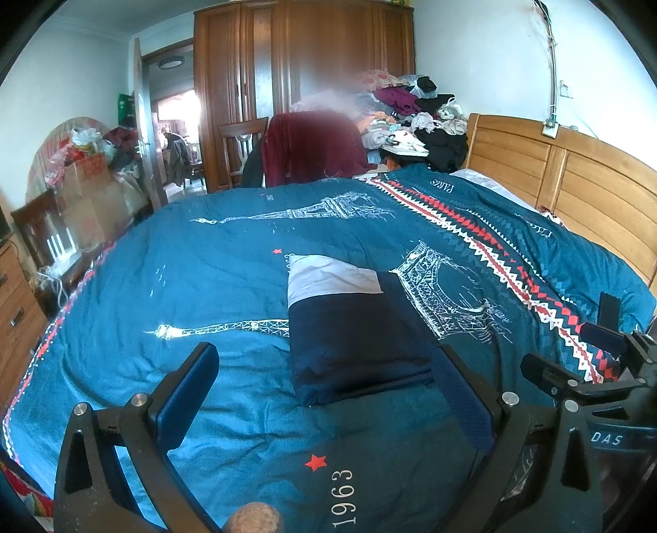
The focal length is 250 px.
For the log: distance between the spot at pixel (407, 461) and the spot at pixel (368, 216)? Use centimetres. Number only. 77.7
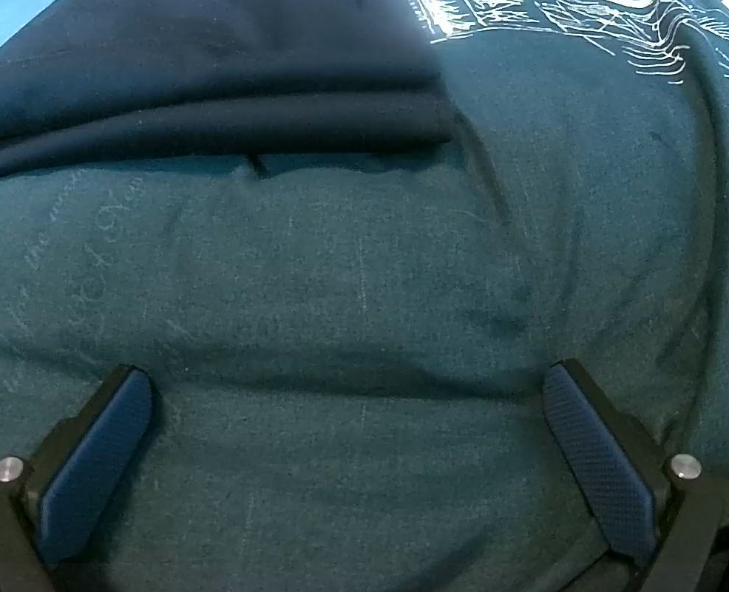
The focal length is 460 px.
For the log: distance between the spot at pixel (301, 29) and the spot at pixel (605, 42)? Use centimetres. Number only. 12.7
